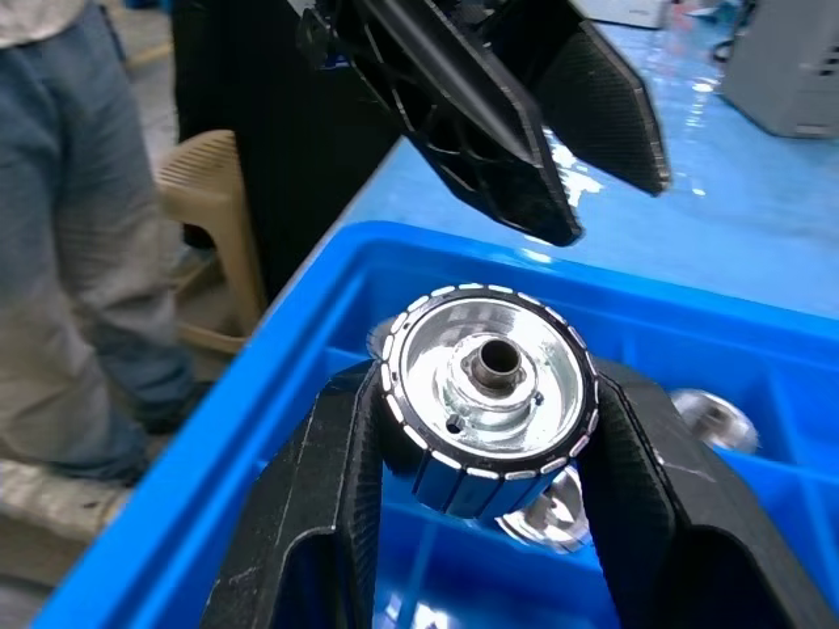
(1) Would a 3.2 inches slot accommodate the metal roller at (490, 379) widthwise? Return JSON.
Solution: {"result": true}
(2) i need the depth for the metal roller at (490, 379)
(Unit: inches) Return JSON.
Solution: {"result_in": 3.1}
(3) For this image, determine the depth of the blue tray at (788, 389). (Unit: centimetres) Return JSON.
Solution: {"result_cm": 18.7}
